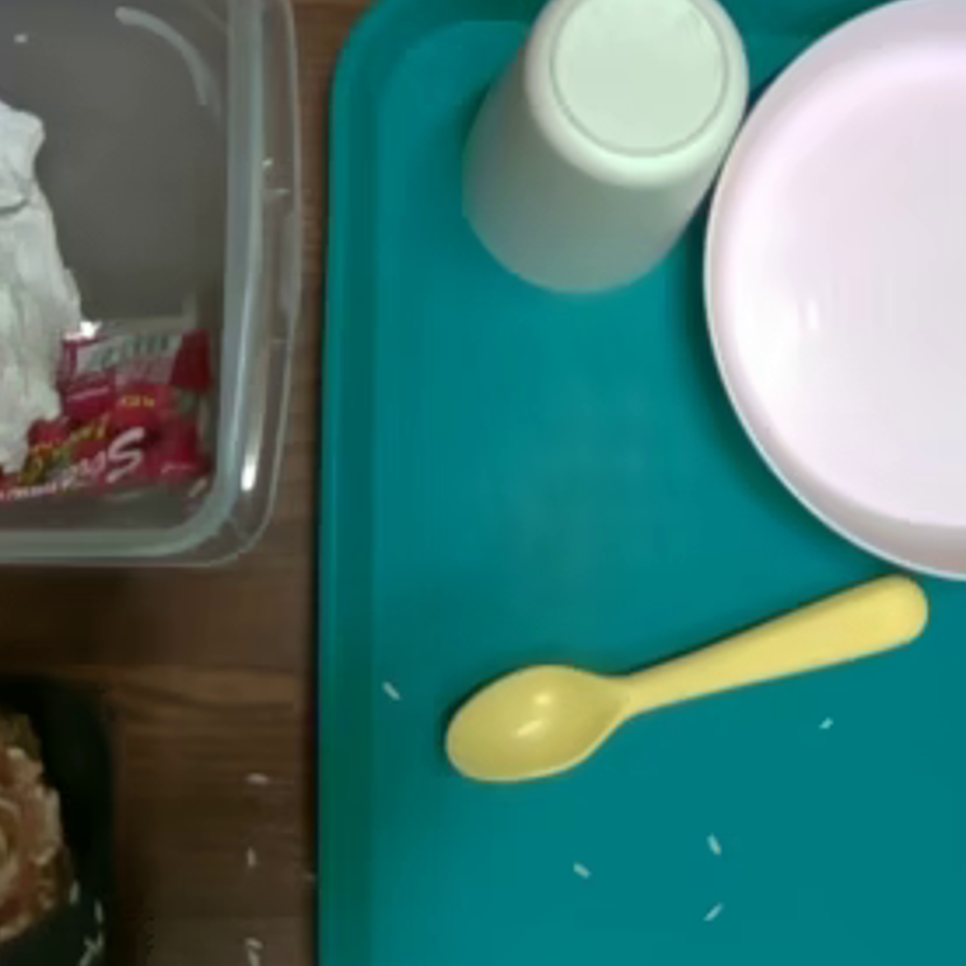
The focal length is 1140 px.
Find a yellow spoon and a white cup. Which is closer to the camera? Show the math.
Yellow spoon: at (537, 722), depth ≈ 35.0 cm
White cup: at (614, 106), depth ≈ 27.9 cm
Compare the depths: 27.9 < 35.0
Answer: white cup
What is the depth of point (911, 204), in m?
0.373
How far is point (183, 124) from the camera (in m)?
0.351
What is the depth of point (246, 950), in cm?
35.6
